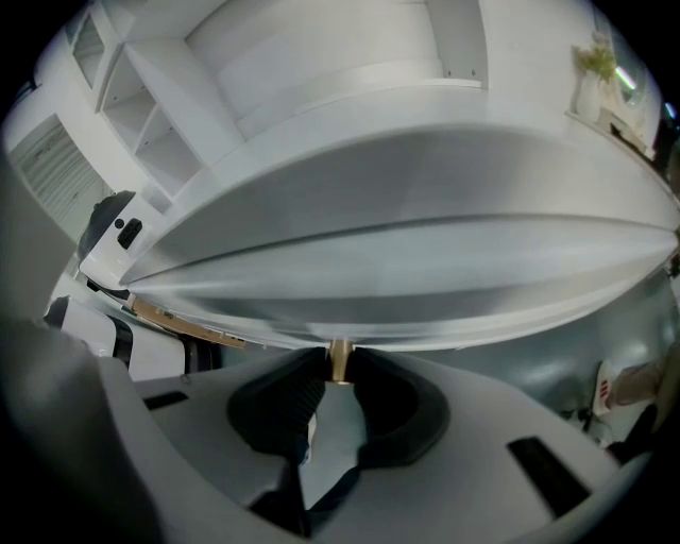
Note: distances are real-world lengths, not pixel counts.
Please compute the straight-line distance between the point at (209, 345) and the point at (225, 147). Roughly is fine. 1329 millimeters
Is the point at (209, 345) at a shallower depth than the point at (225, 147)? no
At what distance from the camera does the point at (243, 345) appear? Roughly is fine. 989 millimeters
